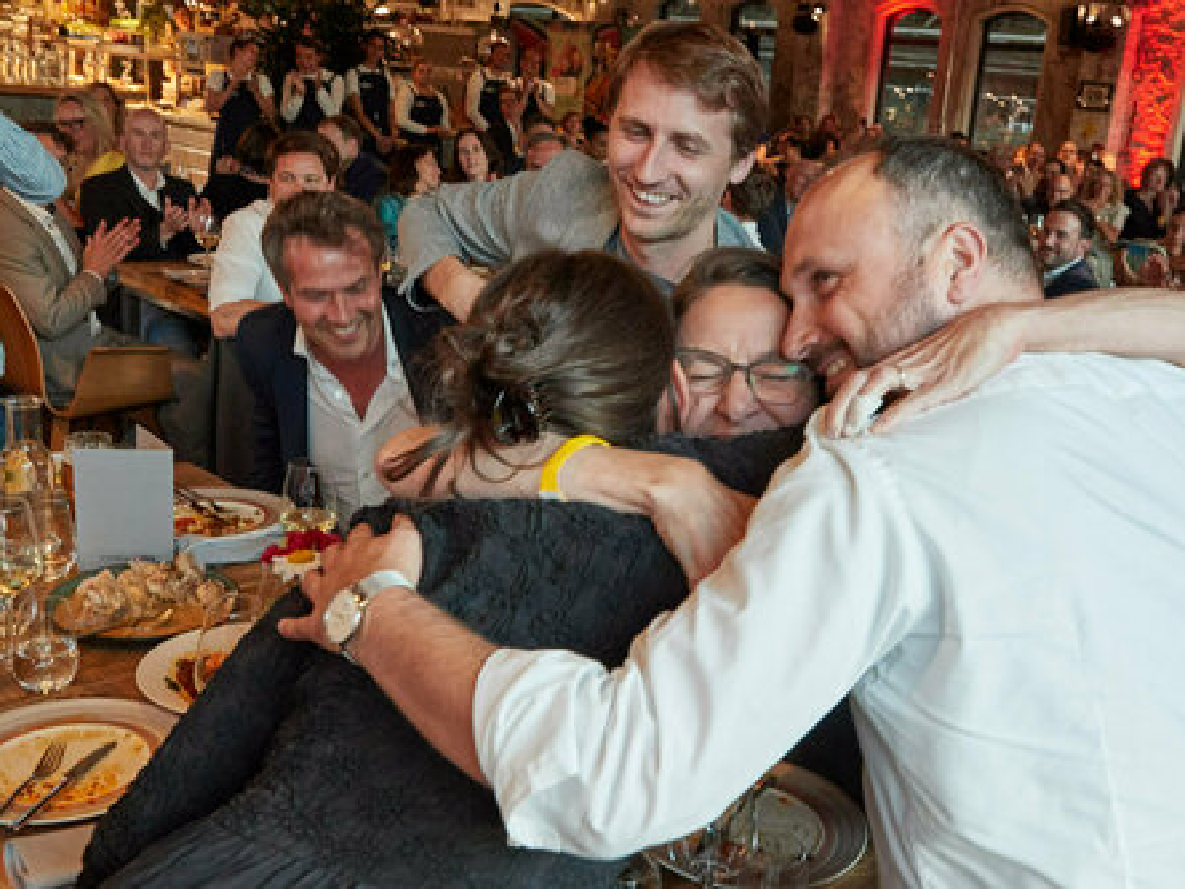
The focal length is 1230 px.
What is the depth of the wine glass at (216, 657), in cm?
192.1
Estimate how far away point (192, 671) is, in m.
1.814
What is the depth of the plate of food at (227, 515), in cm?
251.6
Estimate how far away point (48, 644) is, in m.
1.743
